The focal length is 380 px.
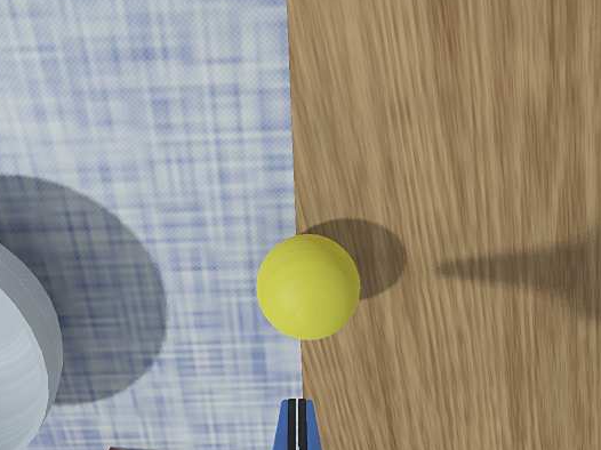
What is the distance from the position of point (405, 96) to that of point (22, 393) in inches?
10.25

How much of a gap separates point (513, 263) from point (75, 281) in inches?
9.46

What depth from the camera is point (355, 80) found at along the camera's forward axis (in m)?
0.174

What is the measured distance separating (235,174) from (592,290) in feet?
0.672

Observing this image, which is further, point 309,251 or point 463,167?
point 463,167

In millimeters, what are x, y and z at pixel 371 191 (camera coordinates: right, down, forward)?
(36, -17, 193)

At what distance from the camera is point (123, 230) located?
20.0 centimetres

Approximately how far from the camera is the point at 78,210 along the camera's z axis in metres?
0.196

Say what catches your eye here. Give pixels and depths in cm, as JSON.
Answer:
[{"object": "ball", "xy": [307, 287], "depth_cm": 15.9}]

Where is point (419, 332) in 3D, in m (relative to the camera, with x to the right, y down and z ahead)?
(0.069, 0.062, 0.224)

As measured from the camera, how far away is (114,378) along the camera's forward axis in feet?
0.769

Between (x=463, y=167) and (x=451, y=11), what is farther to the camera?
(x=463, y=167)

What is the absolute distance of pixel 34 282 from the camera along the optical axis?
0.178 meters

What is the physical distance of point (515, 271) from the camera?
0.210m

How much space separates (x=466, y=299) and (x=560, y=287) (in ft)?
0.167

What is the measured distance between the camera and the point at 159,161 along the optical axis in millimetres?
187

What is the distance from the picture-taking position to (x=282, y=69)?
6.76 inches
